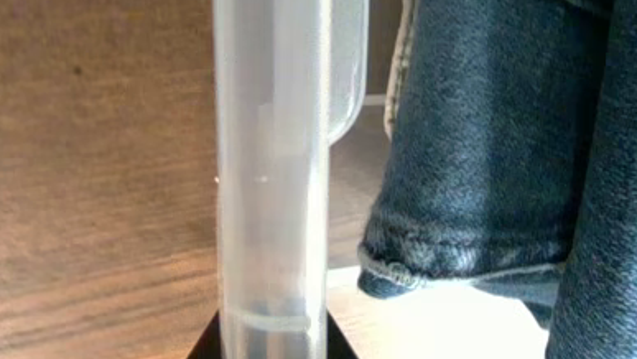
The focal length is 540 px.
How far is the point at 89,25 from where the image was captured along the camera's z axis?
0.159m

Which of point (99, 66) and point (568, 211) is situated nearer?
point (568, 211)

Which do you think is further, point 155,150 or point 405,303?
point 405,303

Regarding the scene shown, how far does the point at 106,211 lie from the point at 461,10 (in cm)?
13.5

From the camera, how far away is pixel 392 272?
102mm

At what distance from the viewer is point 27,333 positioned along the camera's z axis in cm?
18.2

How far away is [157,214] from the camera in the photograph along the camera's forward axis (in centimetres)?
18.3

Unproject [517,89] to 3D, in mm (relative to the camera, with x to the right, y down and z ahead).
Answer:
(34, -16, 94)

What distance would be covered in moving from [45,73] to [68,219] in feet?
0.162

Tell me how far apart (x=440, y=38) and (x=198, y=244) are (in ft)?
0.409

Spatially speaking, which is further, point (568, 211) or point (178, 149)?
point (178, 149)

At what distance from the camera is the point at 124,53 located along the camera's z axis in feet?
0.539

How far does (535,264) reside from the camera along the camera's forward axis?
10.1 cm

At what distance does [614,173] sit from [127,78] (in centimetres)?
13.7

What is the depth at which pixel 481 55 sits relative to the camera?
9.4 cm

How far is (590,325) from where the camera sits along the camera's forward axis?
9.7cm

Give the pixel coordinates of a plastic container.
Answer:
(275, 89)

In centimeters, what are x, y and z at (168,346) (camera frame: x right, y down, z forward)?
(-5.6, 6.2, 19.9)

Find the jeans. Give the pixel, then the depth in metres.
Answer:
(606, 89), 0.090 metres
